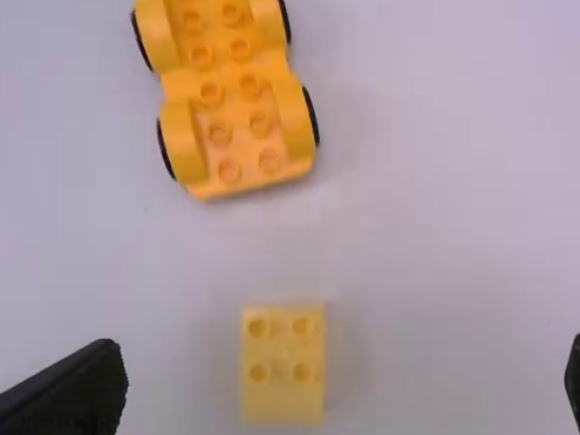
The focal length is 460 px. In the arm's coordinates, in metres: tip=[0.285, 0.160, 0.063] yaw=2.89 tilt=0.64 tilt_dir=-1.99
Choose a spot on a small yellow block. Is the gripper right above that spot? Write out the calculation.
Small yellow block: pixel (282, 366)
Where the gripper would land: (320, 325)
Gap right in the picture ~ -0.014 m
Gap up in the picture ~ -0.015 m
Picture right, in the arm's axes = (cos(yaw), sin(yaw)) = (cos(2.89), sin(2.89)) = (-0.969, 0.249)
Picture up, in the arm's axes = (-sin(yaw), cos(yaw)) = (-0.249, -0.969)
Move = gap right * picture right + gap up * picture up = -0.014 * (-0.969, 0.249) + (-0.015) * (-0.249, -0.969) = (0.017, 0.011) m
Goal = tip + move = (0.285, 0.160) + (0.017, 0.011) = (0.302, 0.171) m
Length of the move = sqrt(0.017**2 + 0.011**2) = 0.02025 m
Lined up (within 0.02 m)? 0.02025 >= 0.02, so no
